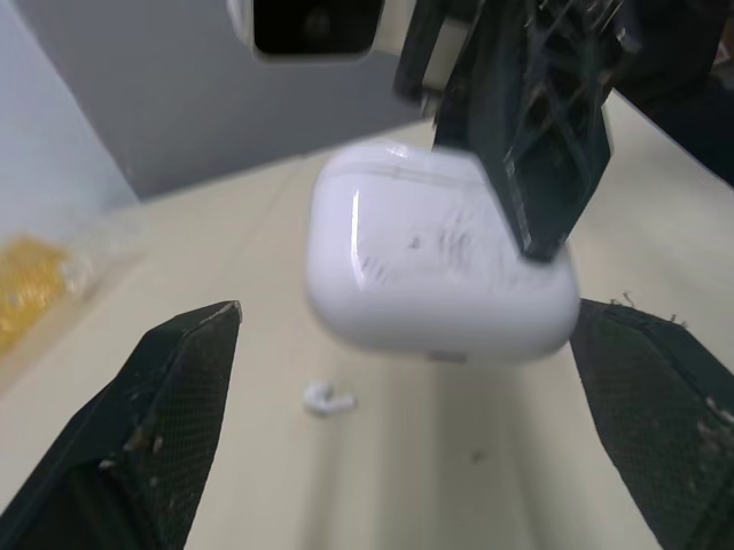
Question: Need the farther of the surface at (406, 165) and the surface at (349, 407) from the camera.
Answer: surface at (349, 407)

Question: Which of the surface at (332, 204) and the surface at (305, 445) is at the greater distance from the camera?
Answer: surface at (305, 445)

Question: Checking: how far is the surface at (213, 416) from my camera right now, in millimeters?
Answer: 83

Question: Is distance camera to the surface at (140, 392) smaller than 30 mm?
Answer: No.

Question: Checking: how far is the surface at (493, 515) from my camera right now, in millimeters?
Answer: 172

